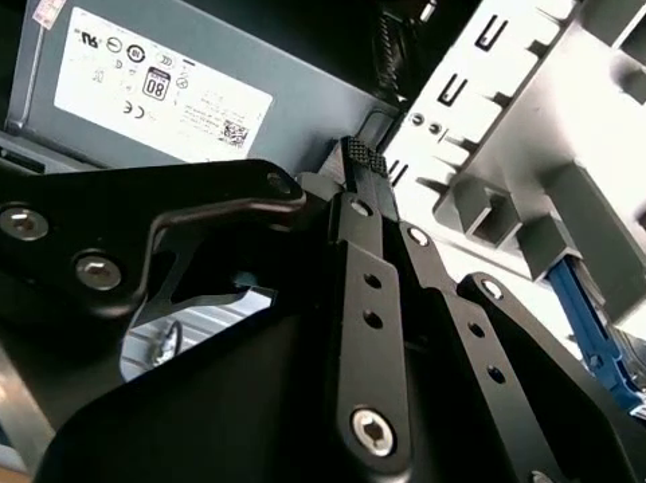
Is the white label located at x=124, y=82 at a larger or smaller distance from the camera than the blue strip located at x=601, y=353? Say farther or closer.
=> Closer
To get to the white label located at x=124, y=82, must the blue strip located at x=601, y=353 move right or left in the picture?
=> Left
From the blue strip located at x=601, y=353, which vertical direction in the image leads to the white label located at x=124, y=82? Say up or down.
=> Up
